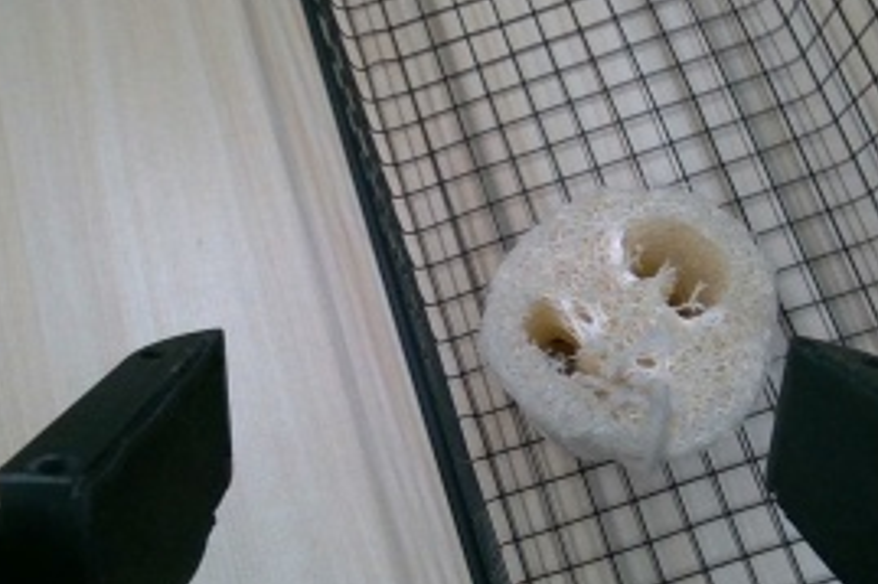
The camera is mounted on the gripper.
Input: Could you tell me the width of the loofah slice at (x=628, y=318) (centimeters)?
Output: 6.1
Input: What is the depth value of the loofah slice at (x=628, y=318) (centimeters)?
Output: 15.1
